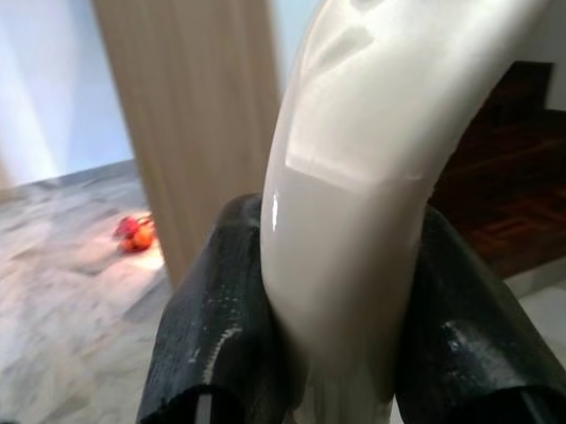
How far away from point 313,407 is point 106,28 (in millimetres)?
1130

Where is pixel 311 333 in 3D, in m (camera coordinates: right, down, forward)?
(0.004, 0.018, 0.062)

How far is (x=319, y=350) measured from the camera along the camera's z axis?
2.47 inches

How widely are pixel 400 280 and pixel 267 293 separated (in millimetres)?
19

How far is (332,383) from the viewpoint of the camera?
2.56 inches

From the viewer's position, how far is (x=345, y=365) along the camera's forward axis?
0.063 meters

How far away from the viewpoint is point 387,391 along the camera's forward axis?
69 mm

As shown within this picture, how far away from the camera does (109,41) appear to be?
1017 millimetres

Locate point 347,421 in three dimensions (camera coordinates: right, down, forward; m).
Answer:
(0.010, 0.034, 0.069)

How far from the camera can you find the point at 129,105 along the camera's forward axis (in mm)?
1084

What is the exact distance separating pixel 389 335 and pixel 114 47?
1.130 m

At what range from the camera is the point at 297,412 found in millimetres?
70

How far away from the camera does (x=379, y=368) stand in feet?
0.214

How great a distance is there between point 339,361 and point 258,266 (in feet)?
0.061

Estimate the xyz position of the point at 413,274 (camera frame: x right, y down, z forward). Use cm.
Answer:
(1.9, 0.9, 6.3)

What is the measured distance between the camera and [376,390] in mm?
67
